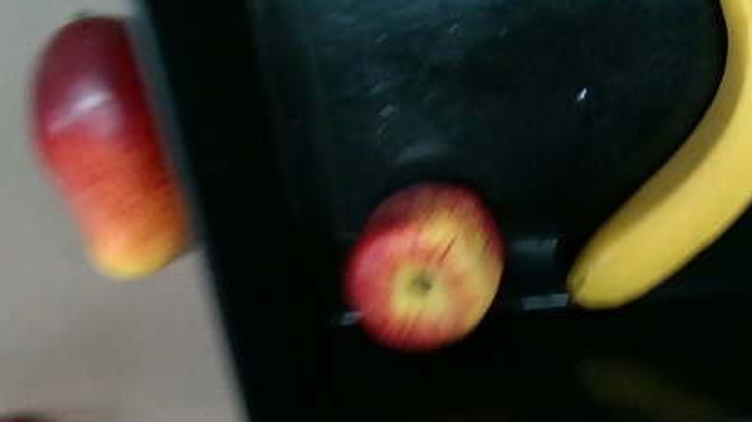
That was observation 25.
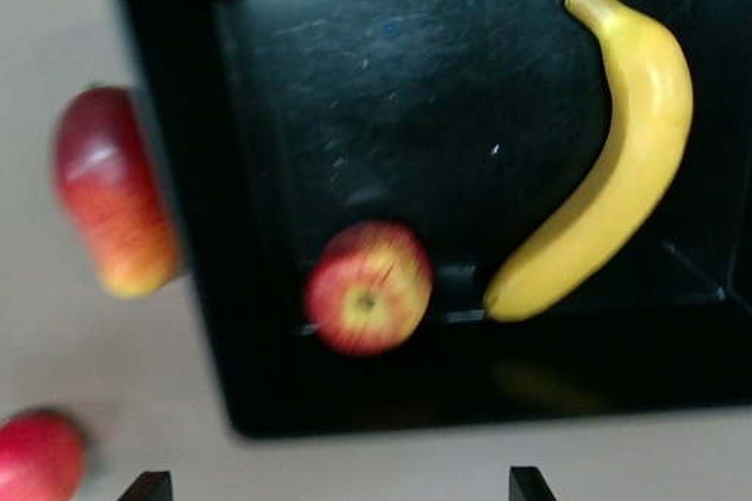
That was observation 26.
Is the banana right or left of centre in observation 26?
right

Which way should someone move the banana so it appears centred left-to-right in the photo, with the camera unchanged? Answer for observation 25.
left

